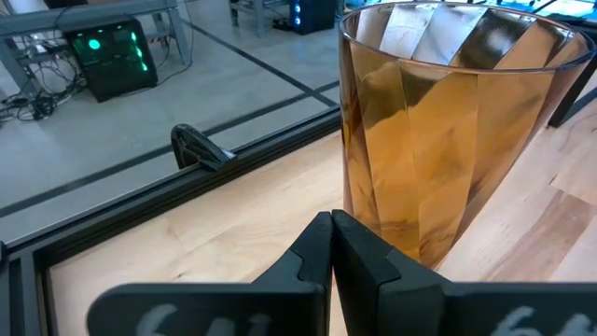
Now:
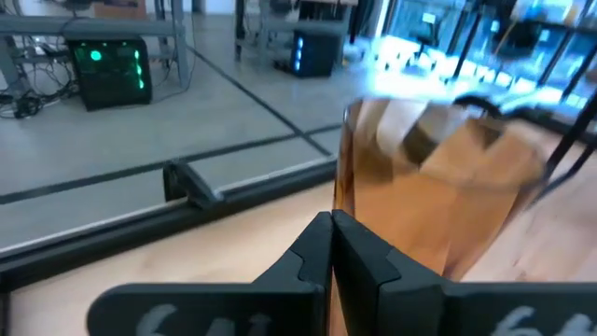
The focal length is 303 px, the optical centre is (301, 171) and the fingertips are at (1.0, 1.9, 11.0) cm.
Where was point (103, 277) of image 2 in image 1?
[130, 247]
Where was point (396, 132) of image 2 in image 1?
[403, 40]
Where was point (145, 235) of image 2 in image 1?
[164, 202]
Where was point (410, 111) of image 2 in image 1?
[420, 14]
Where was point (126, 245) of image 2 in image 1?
[147, 214]
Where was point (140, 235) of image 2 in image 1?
[159, 202]
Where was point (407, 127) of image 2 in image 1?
[415, 31]
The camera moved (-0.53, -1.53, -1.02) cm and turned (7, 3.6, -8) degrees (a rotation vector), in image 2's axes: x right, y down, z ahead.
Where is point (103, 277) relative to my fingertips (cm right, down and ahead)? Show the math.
Same point in image 1: (130, 247)
Lens distortion: small, but the point shifts too little to triangulate reliably
Depth by eye: about 23.1 cm
Right of the camera: about -15.3 cm
Down from the camera: about 8.2 cm
From the fingertips = (right, down, depth) - fingertips = (-15.3, 8.2, 23.1) - (1.0, 1.9, 11.0) = (-16.3, 6.3, 12.1) cm
Between the fingers? no
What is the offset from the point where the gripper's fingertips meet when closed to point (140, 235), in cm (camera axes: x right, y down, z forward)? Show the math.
Same point in image 1: (159, 202)
Lens distortion: small
Corrected for the turn = (159, 202) rotated by (-7, -3.6, 8) degrees = (127, 219)
Shift in y = 219 - 235 = -16 px
Pixels from centre = 219 - 171 = 48 px
Depth = (focal length * move down - pixels from centre * move ahead) / shift = (303 * (-1.53) - 48 * (-1.02)) / (-16) = (-463.59 - (-48.96)) / (-16) = -414.63 / (-16) = 25.9 cm
Right of the camera = (x - centre x) * depth / focal length = (140 - 301) * 25.9 / 303 = -13.8 cm
Down from the camera = (y - centre y) * depth / focal length = (235 - 171) * 25.9 / 303 = 5.5 cm
From the fingertips = (right, down, depth) - fingertips = (-13.8, 5.5, 25.9) - (1.0, 1.9, 11.0) = (-14.8, 3.6, 14.9) cm
Between the fingers? no
